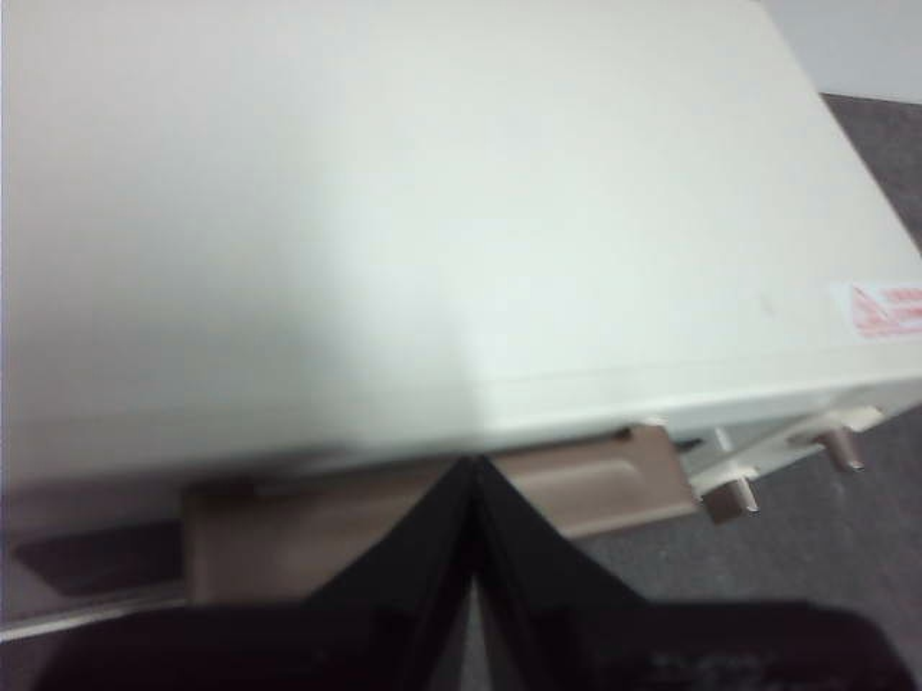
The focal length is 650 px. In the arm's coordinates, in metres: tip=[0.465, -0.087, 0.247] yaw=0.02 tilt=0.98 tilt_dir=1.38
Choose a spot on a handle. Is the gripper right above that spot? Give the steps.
Handle: pixel (365, 516)
Where the gripper would land: (435, 524)
Offset right in the picture: about -0.016 m
Offset up in the picture: about 0.002 m
Picture right, in the arm's axes = (cos(yaw), sin(yaw)) = (cos(0.02), sin(0.02)) = (1.000, 0.020)
Picture up, in the arm's axes = (-sin(yaw), cos(yaw)) = (-0.020, 1.000)
Move = offset right * picture right + offset up * picture up = -0.016 * (1.000, 0.020) + 0.002 * (-0.020, 1.000) = (-0.016, 0.002) m
Goal = tip + move = (0.465, -0.087) + (-0.016, 0.002) = (0.449, -0.085) m
Length of the move = sqrt((-0.016)^2 + 0.002^2) = 0.016 m
Lined up (within 0.02 m)? 0.016 < 0.02, so yes
